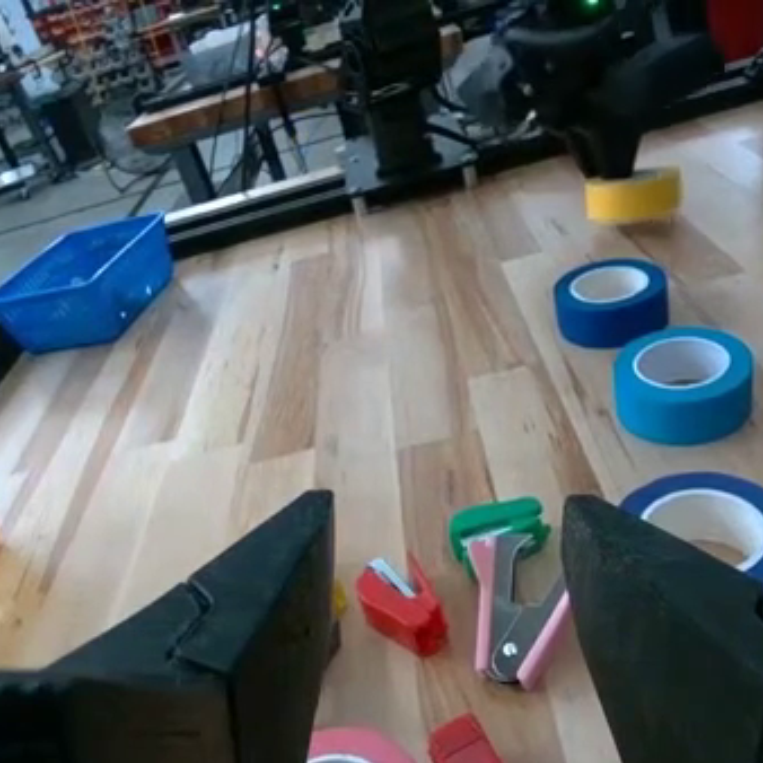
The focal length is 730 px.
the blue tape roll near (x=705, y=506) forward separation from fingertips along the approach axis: 14.3 centimetres
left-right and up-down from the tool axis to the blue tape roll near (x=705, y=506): right: 10.6 centimetres, then down: 6.8 centimetres
